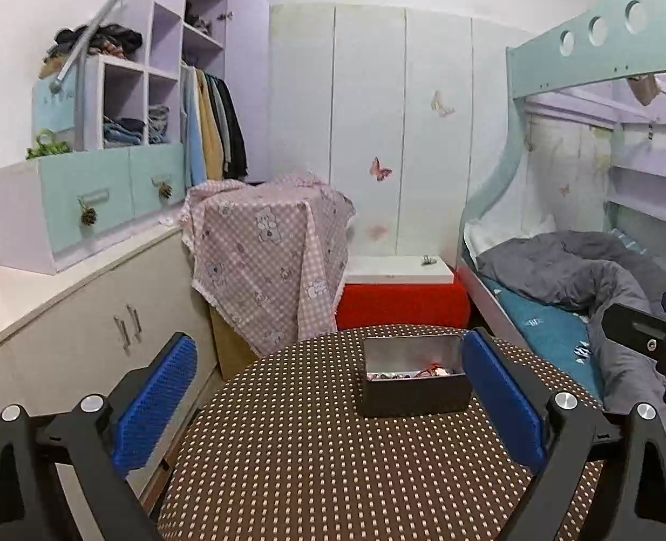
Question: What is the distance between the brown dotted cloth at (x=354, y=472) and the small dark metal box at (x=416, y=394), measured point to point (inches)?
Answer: Around 4.7 inches

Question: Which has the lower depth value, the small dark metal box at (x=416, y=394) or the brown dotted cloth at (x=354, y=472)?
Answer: The brown dotted cloth

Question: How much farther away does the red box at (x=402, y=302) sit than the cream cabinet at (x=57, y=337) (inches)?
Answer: Around 43.8 inches

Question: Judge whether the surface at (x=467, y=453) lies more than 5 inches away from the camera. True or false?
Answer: True

